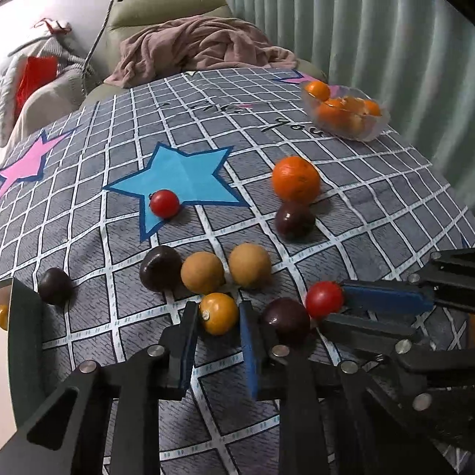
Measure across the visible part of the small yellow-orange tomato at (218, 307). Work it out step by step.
True span ≈ 2.2 cm
Opposite edges: (214, 292), (225, 333)
Apparent span = √((225 - 214)² + (333 - 292)²) = 42 px
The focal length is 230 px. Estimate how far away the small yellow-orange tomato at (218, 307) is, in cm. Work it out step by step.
Depth = focal length × true span / apparent span = 230 × 2.2 / 42 = 12.0 cm
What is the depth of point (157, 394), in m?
0.066
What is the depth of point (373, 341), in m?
0.079
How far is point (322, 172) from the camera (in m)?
0.188
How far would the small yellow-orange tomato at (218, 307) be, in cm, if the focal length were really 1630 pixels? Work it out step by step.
Depth = focal length × true span / apparent span = 1630 × 2.2 / 42 = 85.4 cm
